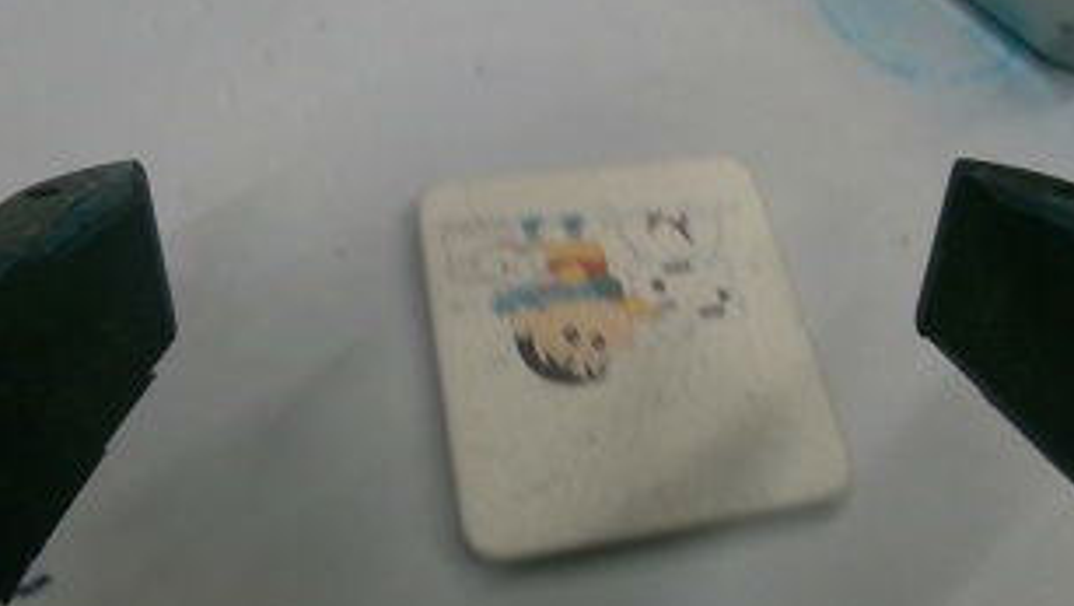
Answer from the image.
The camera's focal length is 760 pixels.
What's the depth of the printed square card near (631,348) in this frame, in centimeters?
The camera is separated from the printed square card near (631,348) by 12.1 cm.
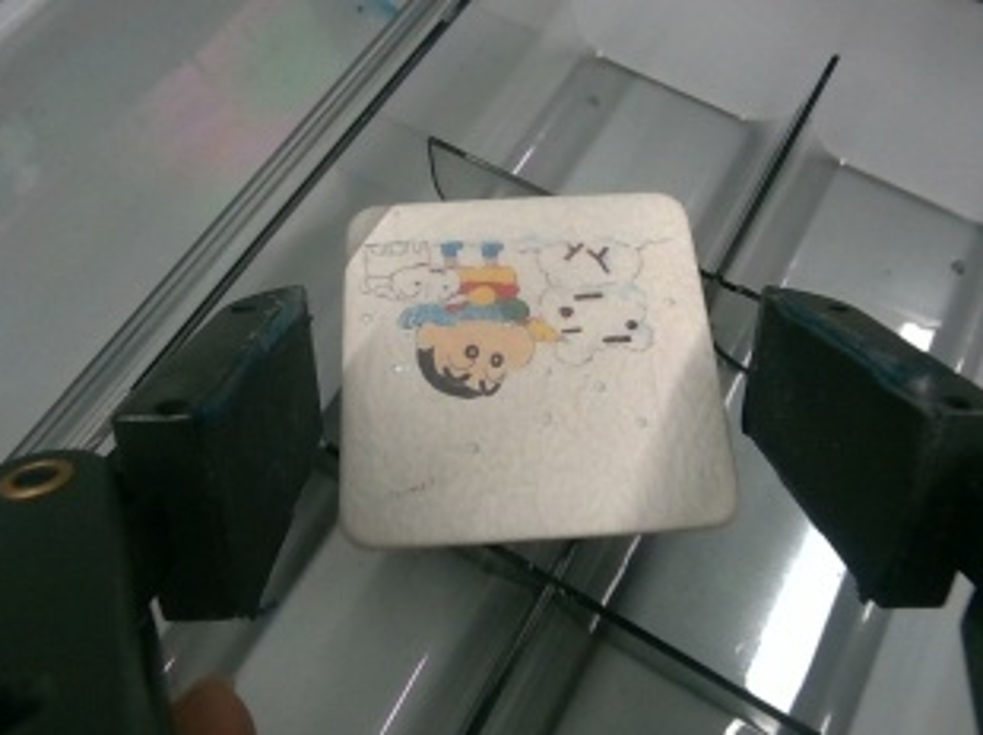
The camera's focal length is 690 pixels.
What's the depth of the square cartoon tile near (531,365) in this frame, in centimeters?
The camera is separated from the square cartoon tile near (531,365) by 9.9 cm.
